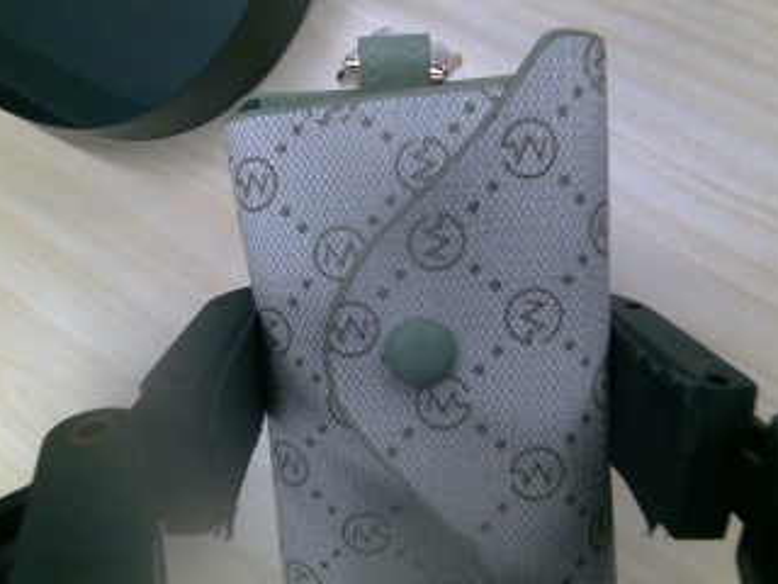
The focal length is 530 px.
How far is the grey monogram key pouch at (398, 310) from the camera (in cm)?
8.0
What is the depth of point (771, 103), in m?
0.153
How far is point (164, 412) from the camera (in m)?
0.067
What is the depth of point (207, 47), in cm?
18.8
